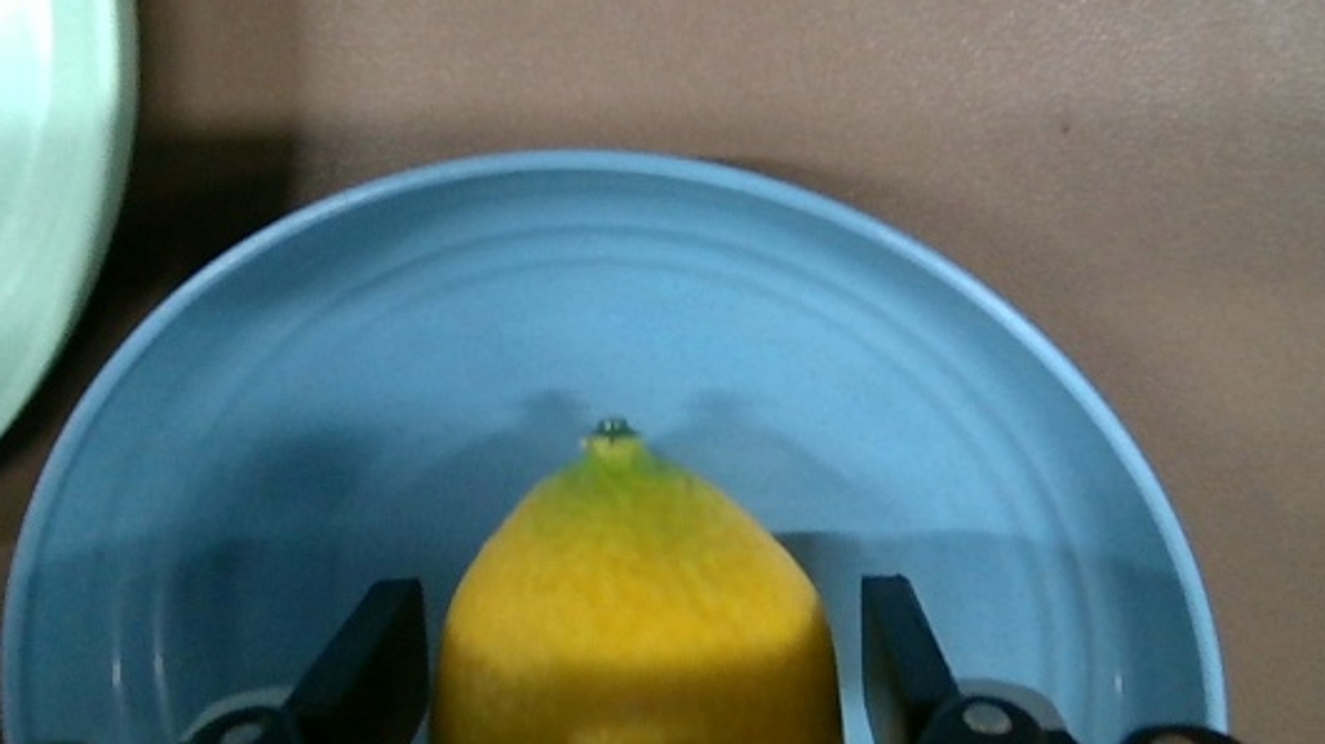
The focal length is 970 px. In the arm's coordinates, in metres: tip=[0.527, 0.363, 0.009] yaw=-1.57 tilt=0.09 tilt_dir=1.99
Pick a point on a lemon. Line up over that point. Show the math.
Lemon: pixel (642, 652)
Where the gripper would land: (643, 607)
Offset right in the picture ≈ 0.007 m
Offset up in the picture ≈ 0.017 m, ignoring height (the point only appears below the landing spot because of the viewpoint)
Picture right, in the arm's axes = (cos(yaw), sin(yaw)) = (cos(-1.57), sin(-1.57)) = (0.001, -1.000)
Picture up, in the arm's axes = (-sin(yaw), cos(yaw)) = (1.000, 0.001)
Move = offset right × picture right + offset up × picture up = 0.007 × (0.001, -1.000) + 0.017 × (1.000, 0.001) = (0.017, -0.007) m
New position = tip + move = (0.527, 0.363) + (0.017, -0.007) = (0.544, 0.356) m
Length of the move = √(0.017² + (-0.007)²) = 0.018 m
Lined up before moving (within 0.02 m)? 0.018 < 0.02, so yes
